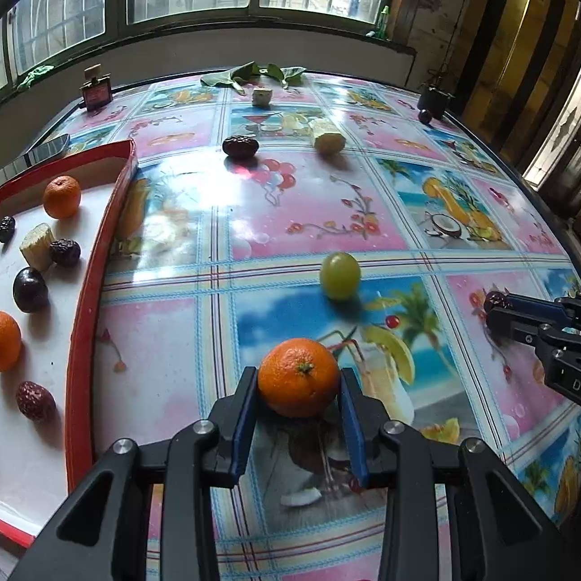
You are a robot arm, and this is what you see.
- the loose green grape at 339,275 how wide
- Approximately 0.9 inches.
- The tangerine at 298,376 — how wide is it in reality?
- Somewhere near 1.3 inches.
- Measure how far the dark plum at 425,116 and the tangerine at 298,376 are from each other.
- Around 18.4 inches.
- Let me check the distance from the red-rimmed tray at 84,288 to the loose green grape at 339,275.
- ~5.2 inches
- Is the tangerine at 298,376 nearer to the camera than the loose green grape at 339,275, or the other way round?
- The closer one is the tangerine.
